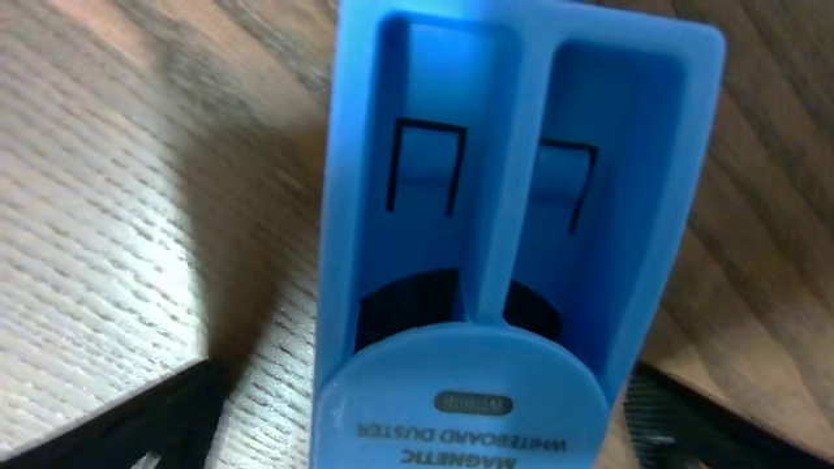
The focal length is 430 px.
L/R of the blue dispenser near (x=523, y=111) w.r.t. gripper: right
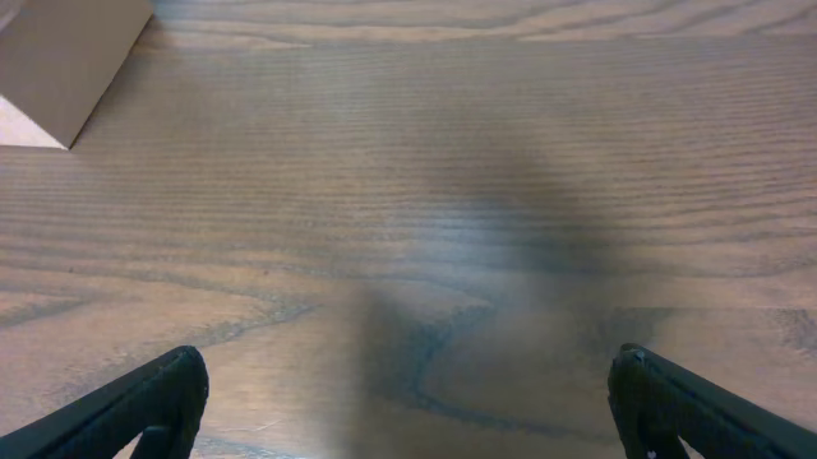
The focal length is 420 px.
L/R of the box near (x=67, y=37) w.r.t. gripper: left
